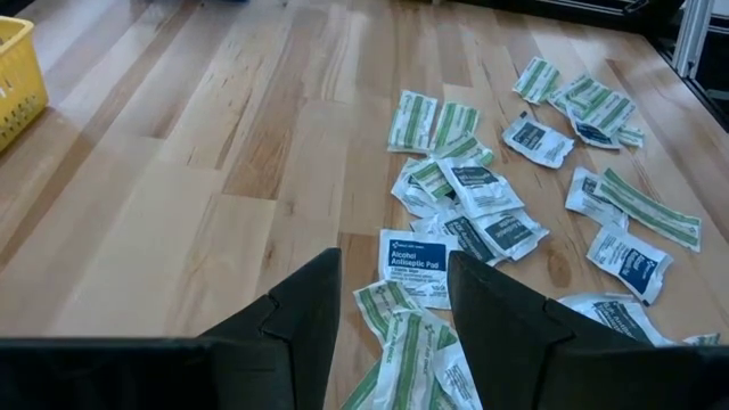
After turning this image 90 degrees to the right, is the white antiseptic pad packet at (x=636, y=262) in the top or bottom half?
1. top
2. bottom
2. bottom
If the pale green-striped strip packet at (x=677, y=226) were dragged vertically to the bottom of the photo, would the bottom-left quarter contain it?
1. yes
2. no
2. no
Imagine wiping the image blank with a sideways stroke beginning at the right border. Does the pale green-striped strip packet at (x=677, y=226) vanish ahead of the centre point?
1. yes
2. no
1. yes
